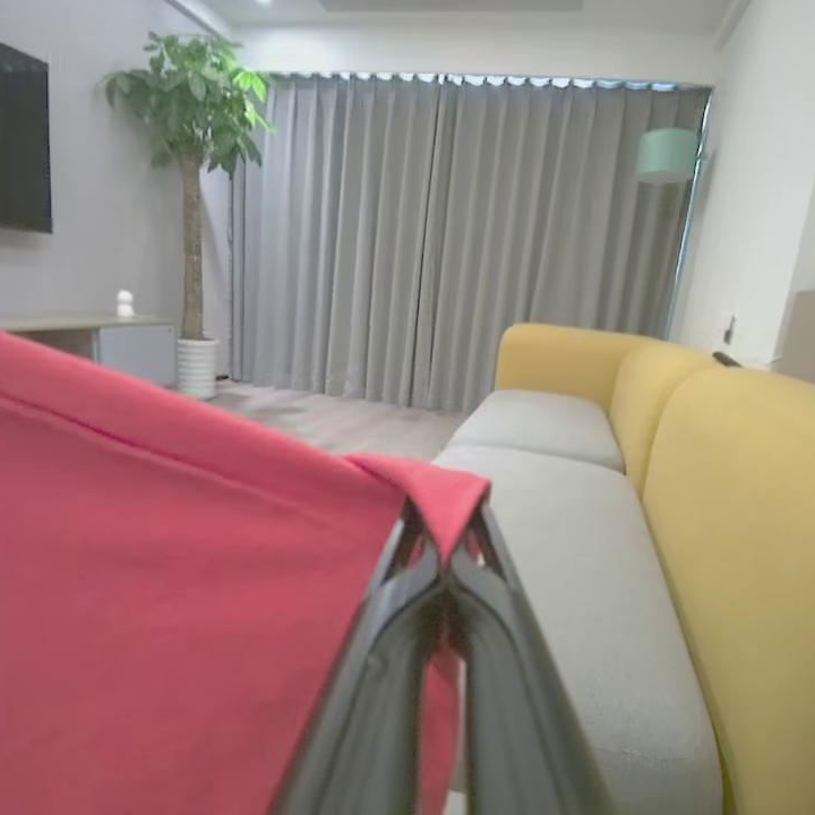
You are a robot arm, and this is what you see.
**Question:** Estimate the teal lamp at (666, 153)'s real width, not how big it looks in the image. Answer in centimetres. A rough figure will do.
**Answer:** 29 cm.

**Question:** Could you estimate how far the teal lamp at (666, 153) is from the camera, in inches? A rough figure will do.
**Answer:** 105 in.

